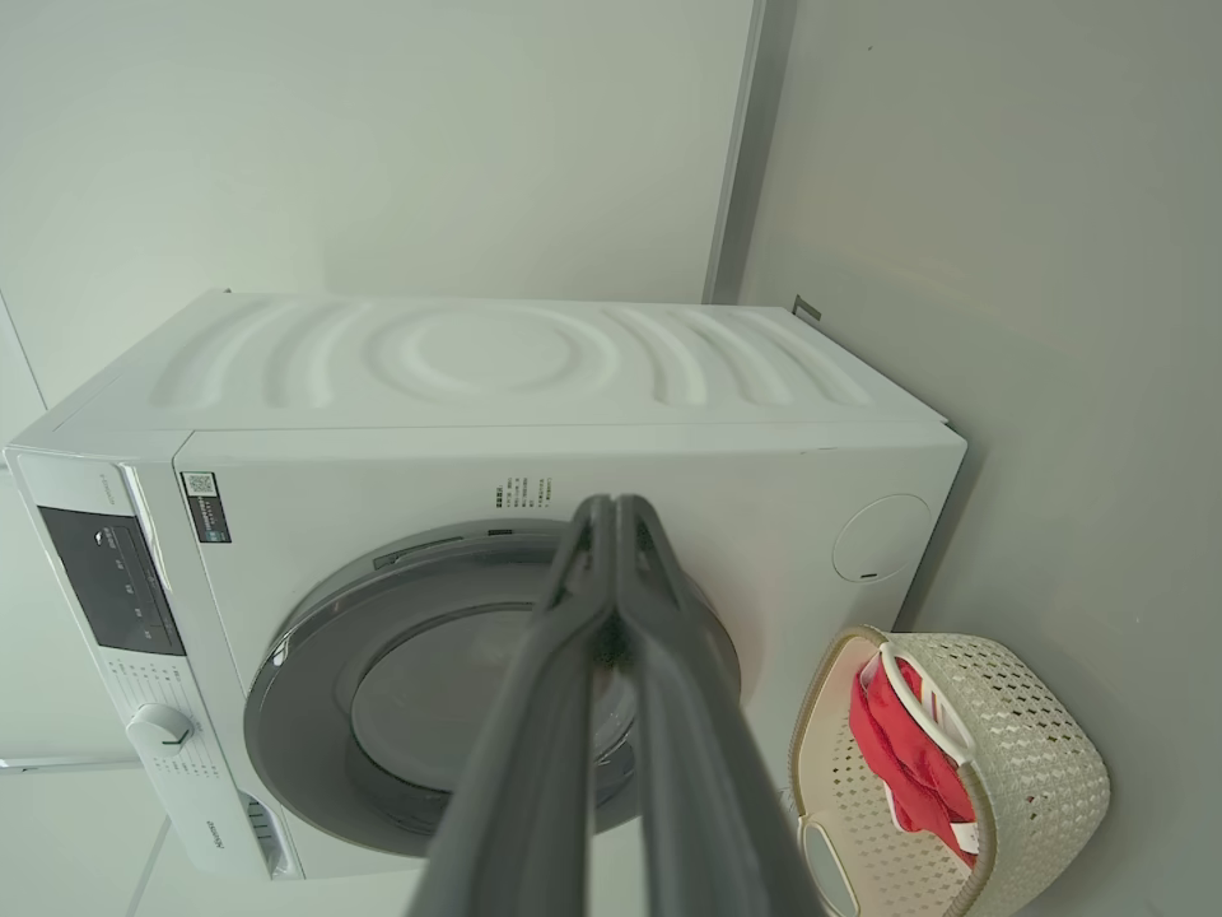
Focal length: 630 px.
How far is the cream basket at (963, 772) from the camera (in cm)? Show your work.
Actual size ≈ 28.0 cm
Opposite edges: (792, 772), (1105, 772)
Apparent size = 1105 - 792 = 313 px
Distance from the camera = focal length · actual size / apparent size = 630 · 28.0 / 313 = 56.4 cm
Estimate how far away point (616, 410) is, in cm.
52.4
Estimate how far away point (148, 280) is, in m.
0.852
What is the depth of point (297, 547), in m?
0.477
